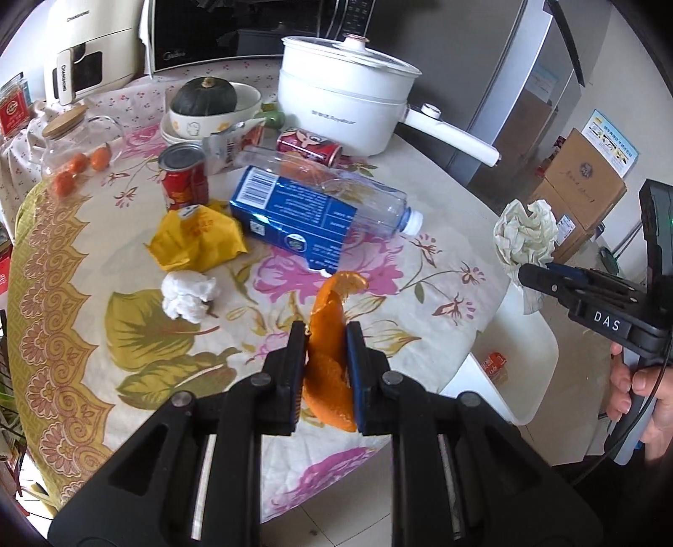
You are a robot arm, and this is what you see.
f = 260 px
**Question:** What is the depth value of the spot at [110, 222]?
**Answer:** Somewhere near 243mm.

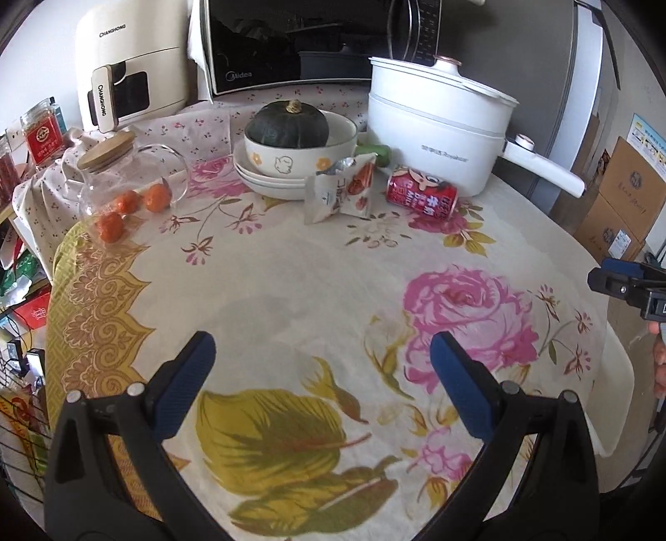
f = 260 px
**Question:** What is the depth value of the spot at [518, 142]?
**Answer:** Somewhere near 291mm.

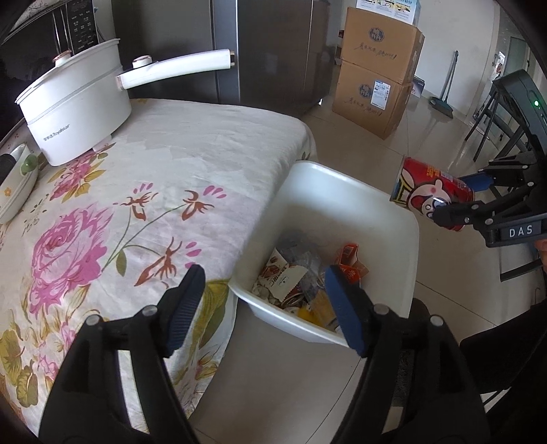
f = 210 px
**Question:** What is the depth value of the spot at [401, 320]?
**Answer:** Somewhere near 64mm.

